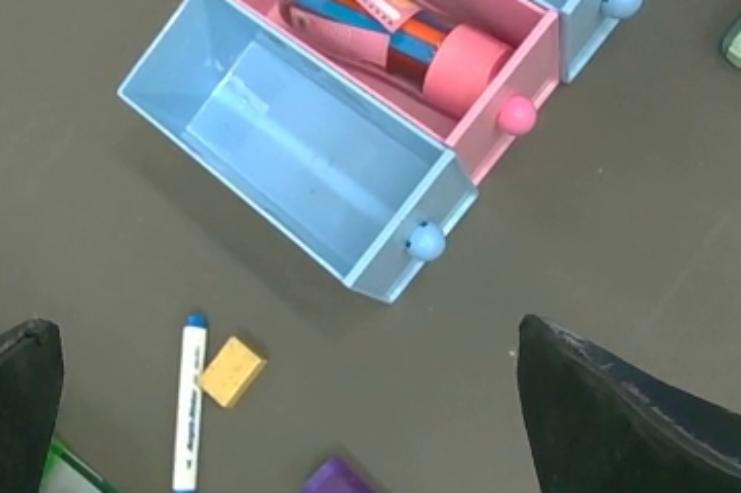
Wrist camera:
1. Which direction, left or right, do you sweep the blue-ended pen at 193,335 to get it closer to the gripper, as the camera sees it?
Right.
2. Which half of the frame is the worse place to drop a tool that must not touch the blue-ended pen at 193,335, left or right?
Left.
